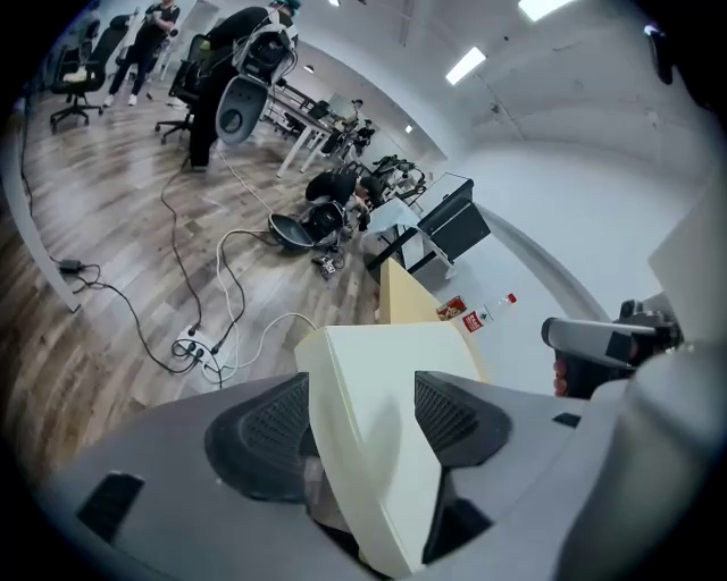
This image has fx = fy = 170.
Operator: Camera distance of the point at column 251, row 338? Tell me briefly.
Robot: Maybe 2.4 ft.
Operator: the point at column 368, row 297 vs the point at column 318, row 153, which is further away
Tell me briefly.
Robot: The point at column 318, row 153, by depth.
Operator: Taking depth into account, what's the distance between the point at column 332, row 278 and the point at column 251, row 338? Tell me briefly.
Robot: The distance is about 2.6 ft.
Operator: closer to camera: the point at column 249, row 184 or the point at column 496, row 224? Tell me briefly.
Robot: That would be the point at column 249, row 184.
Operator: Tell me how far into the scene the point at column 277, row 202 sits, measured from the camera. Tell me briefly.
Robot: The point at column 277, row 202 sits about 4.7 ft away.
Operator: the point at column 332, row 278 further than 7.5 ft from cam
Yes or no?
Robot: no
